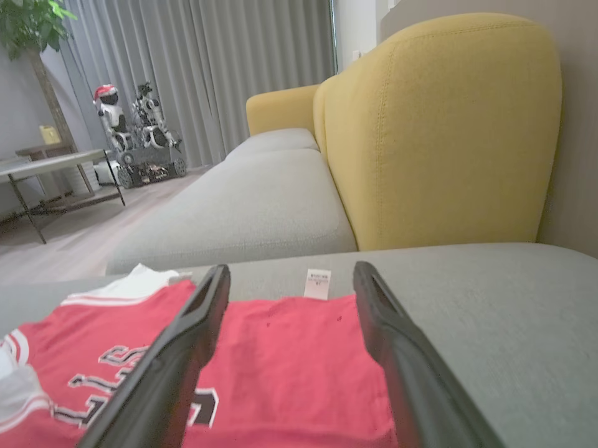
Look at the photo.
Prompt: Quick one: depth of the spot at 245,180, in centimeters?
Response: 99.4

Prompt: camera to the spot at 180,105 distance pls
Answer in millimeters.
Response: 3572

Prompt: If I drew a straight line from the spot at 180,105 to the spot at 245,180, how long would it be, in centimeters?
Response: 309.0

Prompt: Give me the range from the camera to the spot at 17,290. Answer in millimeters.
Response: 478

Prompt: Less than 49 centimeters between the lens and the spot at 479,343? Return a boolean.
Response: True

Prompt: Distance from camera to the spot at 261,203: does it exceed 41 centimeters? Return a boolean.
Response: True

